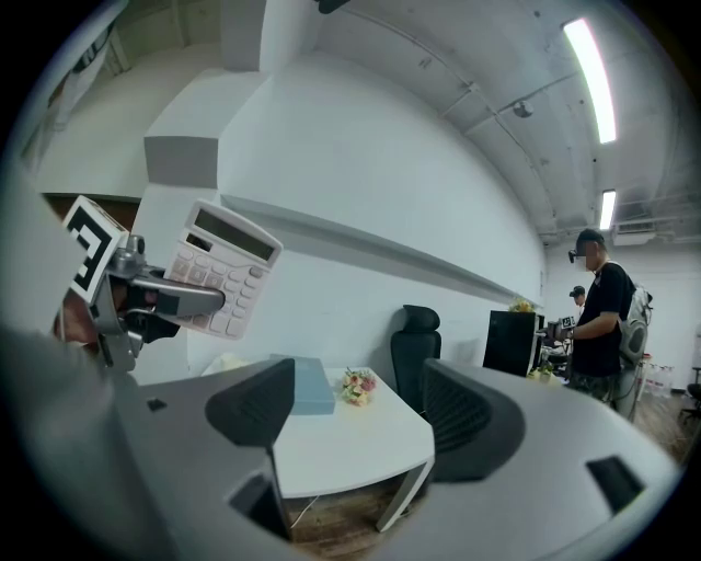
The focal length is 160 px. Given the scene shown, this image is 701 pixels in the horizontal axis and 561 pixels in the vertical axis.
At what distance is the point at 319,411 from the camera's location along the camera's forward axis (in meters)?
0.441

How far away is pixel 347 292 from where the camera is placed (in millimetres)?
915

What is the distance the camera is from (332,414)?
45.7 centimetres

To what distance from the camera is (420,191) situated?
955mm

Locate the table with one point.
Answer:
[352, 445]

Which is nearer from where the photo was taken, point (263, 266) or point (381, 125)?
point (263, 266)

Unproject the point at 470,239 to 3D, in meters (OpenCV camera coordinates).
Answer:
(0.935, -0.307, 1.170)

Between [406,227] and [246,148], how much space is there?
908mm

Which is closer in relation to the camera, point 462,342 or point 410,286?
point 410,286

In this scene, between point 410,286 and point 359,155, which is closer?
point 359,155

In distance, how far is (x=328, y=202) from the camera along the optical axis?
712mm

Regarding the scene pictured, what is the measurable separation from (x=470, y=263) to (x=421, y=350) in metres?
0.780

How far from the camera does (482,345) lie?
1567mm

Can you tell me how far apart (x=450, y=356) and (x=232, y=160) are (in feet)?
6.635

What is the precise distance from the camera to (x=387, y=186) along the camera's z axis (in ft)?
2.784

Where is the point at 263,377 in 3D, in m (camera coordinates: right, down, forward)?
(-0.041, 0.045, 0.062)

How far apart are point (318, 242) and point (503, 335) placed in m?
1.451

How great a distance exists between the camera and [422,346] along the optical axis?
98.1 cm
